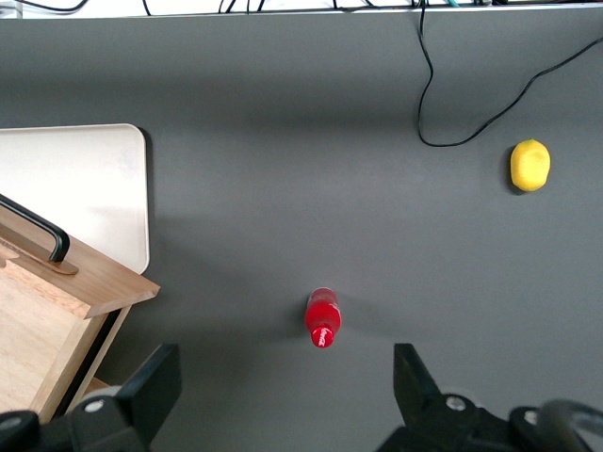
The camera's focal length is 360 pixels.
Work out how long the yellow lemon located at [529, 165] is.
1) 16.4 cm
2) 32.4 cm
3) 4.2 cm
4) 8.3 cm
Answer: 4
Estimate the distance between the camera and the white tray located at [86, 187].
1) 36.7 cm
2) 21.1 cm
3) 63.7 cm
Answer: 3
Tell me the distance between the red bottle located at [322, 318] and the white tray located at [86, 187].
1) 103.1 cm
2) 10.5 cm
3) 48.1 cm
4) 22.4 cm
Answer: 3
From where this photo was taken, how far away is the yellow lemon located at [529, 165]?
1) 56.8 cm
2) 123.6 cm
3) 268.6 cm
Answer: 1
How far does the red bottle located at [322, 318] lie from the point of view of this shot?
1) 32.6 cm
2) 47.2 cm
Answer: 2
